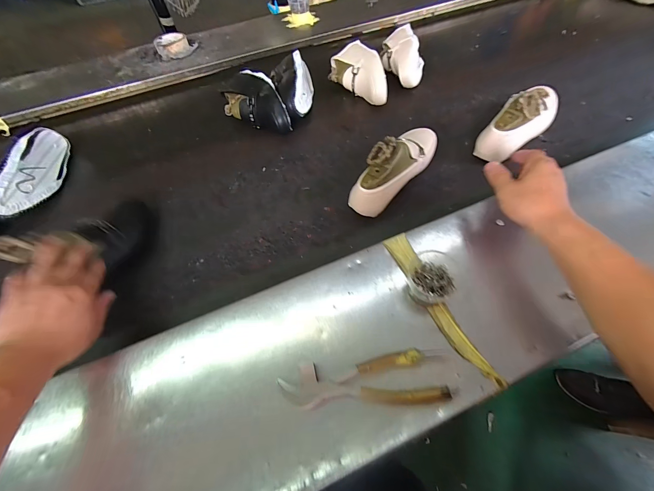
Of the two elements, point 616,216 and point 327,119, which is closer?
point 616,216

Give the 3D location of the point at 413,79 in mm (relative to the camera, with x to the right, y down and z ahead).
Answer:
(203, -391, 663)

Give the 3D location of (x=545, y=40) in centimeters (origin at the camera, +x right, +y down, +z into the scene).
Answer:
(62.4, -58.4, 80.3)

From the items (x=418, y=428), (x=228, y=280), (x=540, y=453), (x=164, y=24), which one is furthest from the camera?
(x=164, y=24)

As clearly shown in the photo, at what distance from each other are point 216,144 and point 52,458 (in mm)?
558

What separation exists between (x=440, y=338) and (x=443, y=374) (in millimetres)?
40

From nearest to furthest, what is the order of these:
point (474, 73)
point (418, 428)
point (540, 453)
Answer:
point (418, 428) < point (474, 73) < point (540, 453)

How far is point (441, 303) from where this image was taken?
0.36 m

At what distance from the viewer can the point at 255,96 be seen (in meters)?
0.58

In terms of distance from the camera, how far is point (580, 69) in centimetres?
70.3

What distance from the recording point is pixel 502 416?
2.851 ft

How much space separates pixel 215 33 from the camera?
85.7 cm

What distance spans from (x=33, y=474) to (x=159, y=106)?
0.77 meters

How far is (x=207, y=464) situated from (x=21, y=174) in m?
0.61

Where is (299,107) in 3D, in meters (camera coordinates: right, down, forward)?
(-0.060, -0.300, 0.614)

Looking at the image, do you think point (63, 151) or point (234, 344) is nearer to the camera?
point (234, 344)

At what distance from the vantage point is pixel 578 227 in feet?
0.98

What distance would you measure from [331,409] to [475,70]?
0.86 meters

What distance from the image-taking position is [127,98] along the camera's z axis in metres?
0.78

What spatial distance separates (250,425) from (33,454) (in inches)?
8.94

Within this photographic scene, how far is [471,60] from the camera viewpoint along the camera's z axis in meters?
0.77

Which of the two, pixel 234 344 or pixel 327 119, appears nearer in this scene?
pixel 234 344

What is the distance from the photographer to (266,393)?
0.32 m
